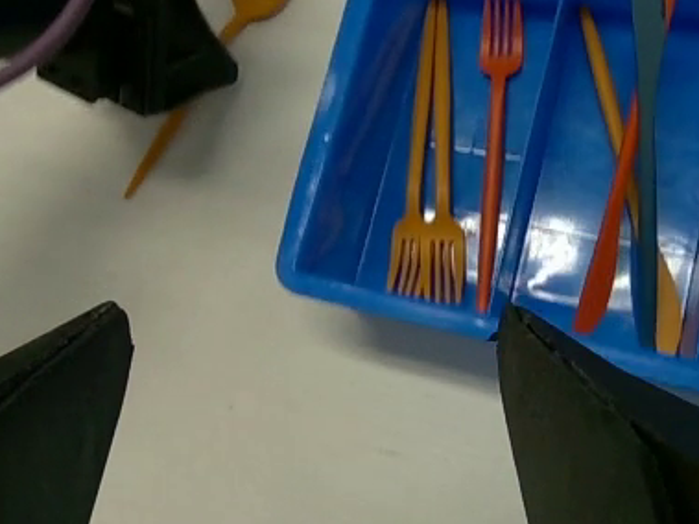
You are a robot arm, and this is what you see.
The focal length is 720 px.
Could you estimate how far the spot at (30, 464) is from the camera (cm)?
10.2 cm
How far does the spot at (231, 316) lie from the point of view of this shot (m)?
0.409 m
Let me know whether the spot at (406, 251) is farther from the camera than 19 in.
no
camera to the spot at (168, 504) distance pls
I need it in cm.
39.9 cm
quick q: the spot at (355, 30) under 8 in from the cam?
no
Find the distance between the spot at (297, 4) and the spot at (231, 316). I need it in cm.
19.3 cm
